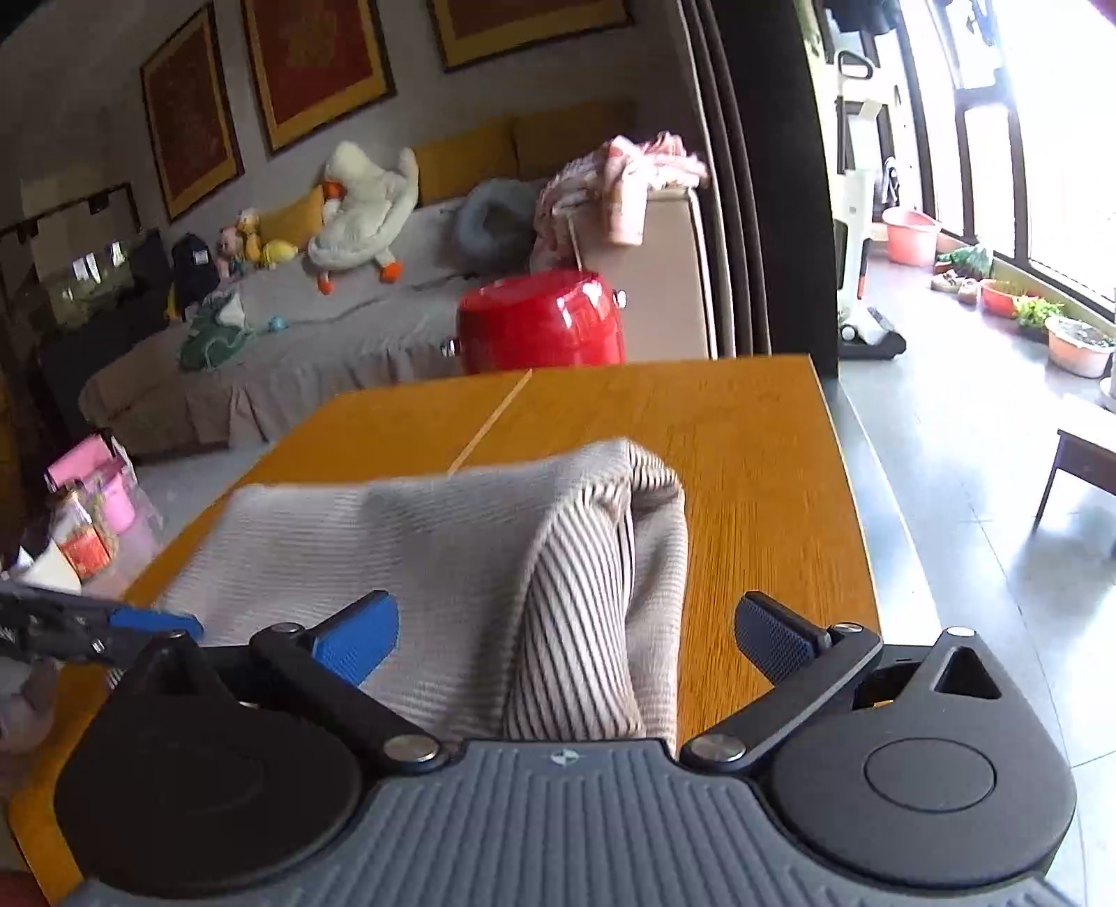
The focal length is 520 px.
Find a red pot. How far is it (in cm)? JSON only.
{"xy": [544, 319], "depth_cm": 68.8}
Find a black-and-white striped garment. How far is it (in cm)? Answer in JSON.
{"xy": [536, 584], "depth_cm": 17.8}
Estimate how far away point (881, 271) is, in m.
2.481
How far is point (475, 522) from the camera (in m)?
0.219
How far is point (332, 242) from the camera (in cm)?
158.6
